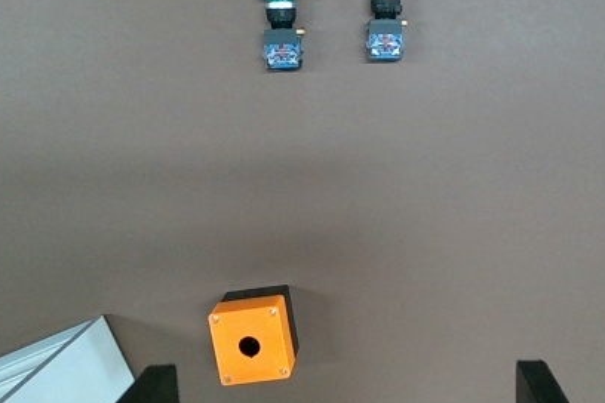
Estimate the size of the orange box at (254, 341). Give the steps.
Actual span ≈ 9.5 cm
Opposite edges: (246, 291), (261, 381)
Span in the image = √((261 - 246)² + (381 - 291)²) = 91 px
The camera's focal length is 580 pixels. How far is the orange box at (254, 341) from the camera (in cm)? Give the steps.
Depth = focal length × actual span / span in the image = 580 × 9.5 / 91 = 60.5 cm
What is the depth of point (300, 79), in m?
0.60
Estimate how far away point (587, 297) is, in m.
0.64
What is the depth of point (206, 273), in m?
0.63
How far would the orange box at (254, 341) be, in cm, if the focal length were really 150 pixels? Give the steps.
Depth = focal length × actual span / span in the image = 150 × 9.5 / 91 = 15.7 cm
